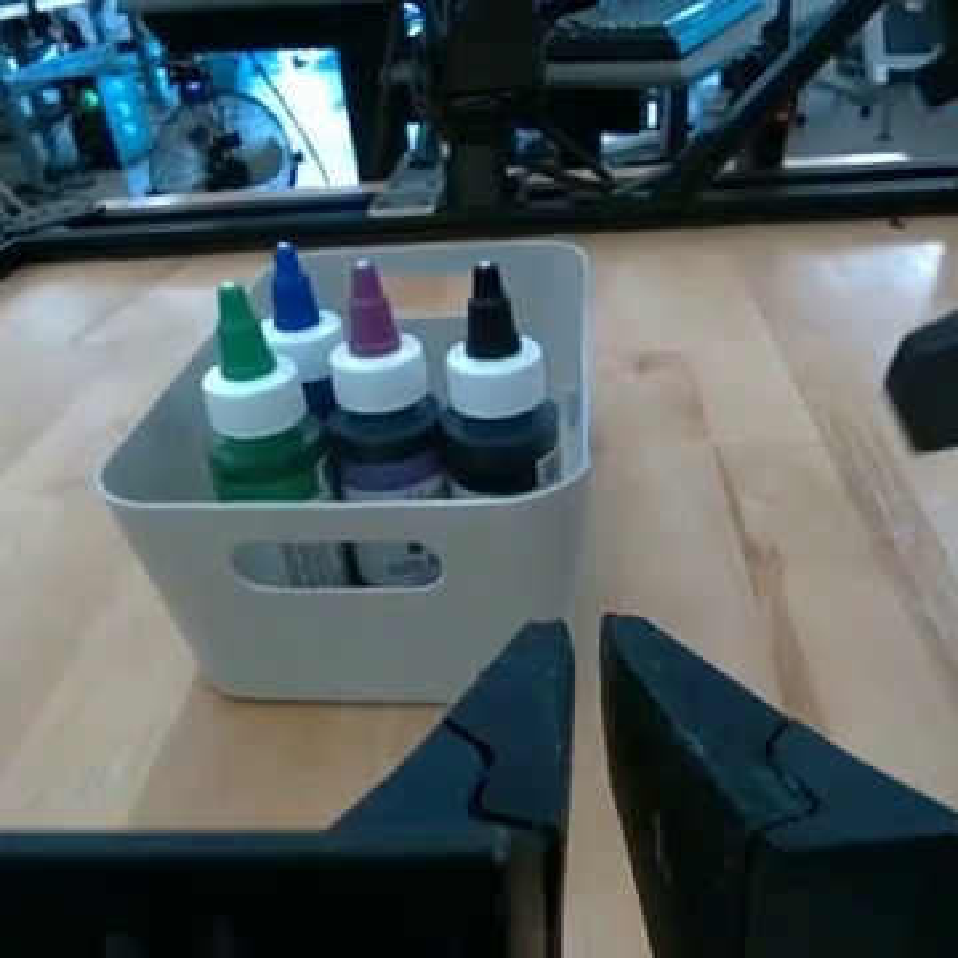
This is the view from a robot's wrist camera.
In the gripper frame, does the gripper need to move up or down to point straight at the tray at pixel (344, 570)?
down
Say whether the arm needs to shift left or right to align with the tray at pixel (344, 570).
left
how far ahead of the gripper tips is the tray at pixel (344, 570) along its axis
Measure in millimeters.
123
